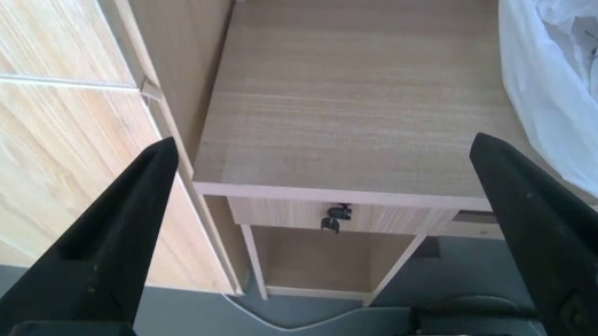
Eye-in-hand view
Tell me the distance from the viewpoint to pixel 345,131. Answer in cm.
45.5 centimetres
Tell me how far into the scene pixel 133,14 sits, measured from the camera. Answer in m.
0.289 metres
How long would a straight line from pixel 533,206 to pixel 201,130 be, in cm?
42.7 centimetres
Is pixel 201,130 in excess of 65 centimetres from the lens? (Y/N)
N
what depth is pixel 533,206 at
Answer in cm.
9.9 centimetres
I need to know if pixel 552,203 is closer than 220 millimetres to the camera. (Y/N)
Y
